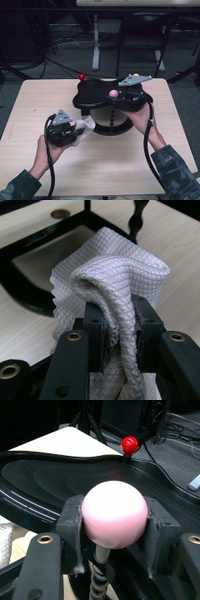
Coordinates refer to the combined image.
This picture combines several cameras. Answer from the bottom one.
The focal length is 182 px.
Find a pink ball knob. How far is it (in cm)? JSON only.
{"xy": [113, 512], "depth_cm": 7.5}
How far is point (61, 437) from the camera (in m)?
0.594
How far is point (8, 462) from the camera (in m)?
0.177
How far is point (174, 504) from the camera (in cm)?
26.6
